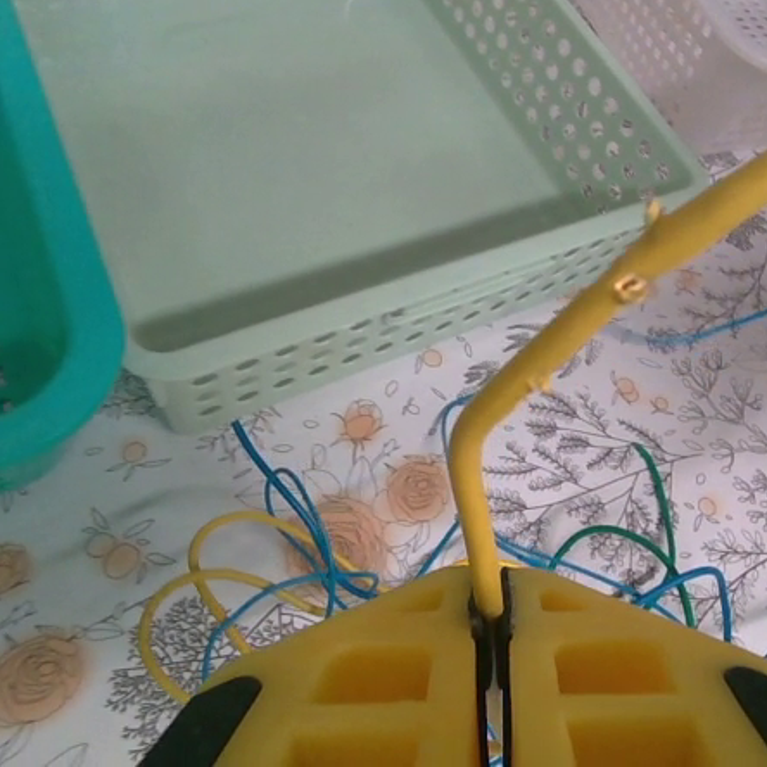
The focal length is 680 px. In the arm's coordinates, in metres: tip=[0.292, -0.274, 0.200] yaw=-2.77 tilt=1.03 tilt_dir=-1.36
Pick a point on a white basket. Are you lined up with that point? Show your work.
White basket: at (728, 71)
Going straight down, the gripper lands at: (359, 704)
Gap right in the image: about 0.157 m
Gap up in the image: about 0.292 m
Image right, in the arm's axes = (cos(yaw), sin(yaw)) = (cos(-2.77), sin(-2.77)) = (-0.932, -0.363)
Image up, in the arm's axes = (-sin(yaw), cos(yaw)) = (0.363, -0.932)
Move = gap right * image right + gap up * image up = 0.157 * (-0.932, -0.363) + 0.292 * (0.363, -0.932) = (-0.040, -0.329) m
Goal = tip + move = (0.292, -0.274) + (-0.040, -0.329) = (0.252, -0.603) m
Length of the move = sqrt((-0.040)^2 + (-0.329)^2) = 0.331 m
Lined up (within 0.02 m)? 0.331 >= 0.02, so no
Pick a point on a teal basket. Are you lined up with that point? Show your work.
Teal basket: at (21, 330)
Going straight down, the gripper lands at: (359, 704)
Gap right in the image: about -0.151 m
Gap up in the image: about 0.133 m
Image right, in the arm's axes = (cos(yaw), sin(yaw)) = (cos(-2.77), sin(-2.77)) = (-0.932, -0.363)
Image up, in the arm's axes = (-sin(yaw), cos(yaw)) = (0.363, -0.932)
Move = gap right * image right + gap up * image up = -0.151 * (-0.932, -0.363) + 0.133 * (0.363, -0.932) = (0.189, -0.069) m
Goal = tip + move = (0.292, -0.274) + (0.189, -0.069) = (0.481, -0.343) m
Length of the move = sqrt(0.189^2 + (-0.069)^2) = 0.201 m
Lined up (within 0.02 m)? 0.201 >= 0.02, so no
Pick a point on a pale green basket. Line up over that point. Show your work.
Pale green basket: at (353, 149)
Going straight down, the gripper lands at: (359, 704)
Gap right in the image: about -0.029 m
Gap up in the image: about 0.269 m
Image right, in the arm's axes = (cos(yaw), sin(yaw)) = (cos(-2.77), sin(-2.77)) = (-0.932, -0.363)
Image up, in the arm's axes = (-sin(yaw), cos(yaw)) = (0.363, -0.932)
Move = gap right * image right + gap up * image up = -0.029 * (-0.932, -0.363) + 0.269 * (0.363, -0.932) = (0.125, -0.240) m
Goal = tip + move = (0.292, -0.274) + (0.125, -0.240) = (0.417, -0.514) m
Length of the move = sqrt(0.125^2 + (-0.240)^2) = 0.271 m
Lined up already (within 0.02 m)? 0.271 >= 0.02, so no
